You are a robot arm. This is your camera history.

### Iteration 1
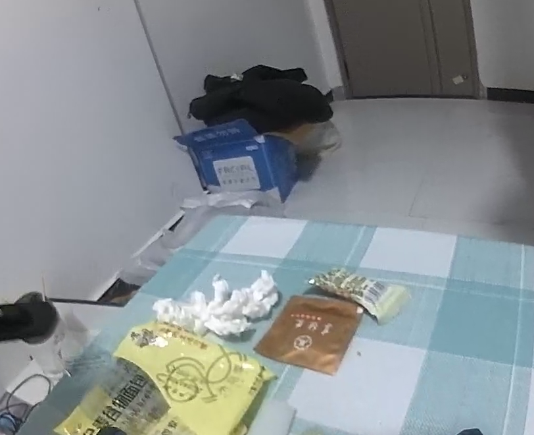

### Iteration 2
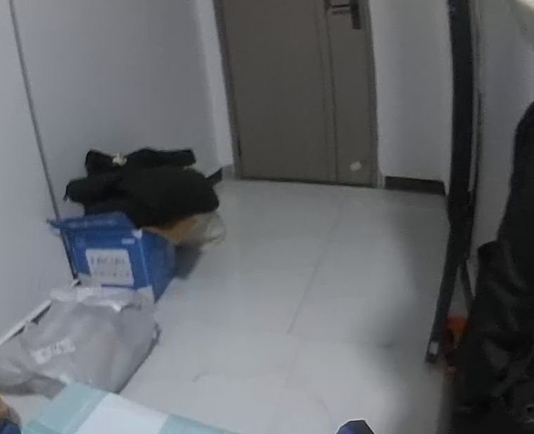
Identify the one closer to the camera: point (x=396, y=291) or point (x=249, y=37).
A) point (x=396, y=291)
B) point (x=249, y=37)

A

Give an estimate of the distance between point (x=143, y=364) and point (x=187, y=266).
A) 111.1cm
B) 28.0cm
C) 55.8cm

C

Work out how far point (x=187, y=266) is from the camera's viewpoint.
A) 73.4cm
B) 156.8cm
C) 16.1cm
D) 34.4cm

B

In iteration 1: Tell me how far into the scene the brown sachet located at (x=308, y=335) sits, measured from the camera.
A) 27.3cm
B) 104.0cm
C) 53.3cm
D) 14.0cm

A

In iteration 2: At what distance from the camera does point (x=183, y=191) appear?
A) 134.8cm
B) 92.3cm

A

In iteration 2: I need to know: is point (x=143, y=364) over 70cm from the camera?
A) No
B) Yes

B

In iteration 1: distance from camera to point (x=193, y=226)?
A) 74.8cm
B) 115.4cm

B

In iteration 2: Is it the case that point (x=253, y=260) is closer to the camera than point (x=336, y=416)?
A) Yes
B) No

B

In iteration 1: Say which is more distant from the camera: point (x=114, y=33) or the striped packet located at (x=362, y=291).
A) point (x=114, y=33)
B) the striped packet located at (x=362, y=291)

A

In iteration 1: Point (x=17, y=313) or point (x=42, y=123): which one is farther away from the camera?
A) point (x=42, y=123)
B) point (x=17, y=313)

A

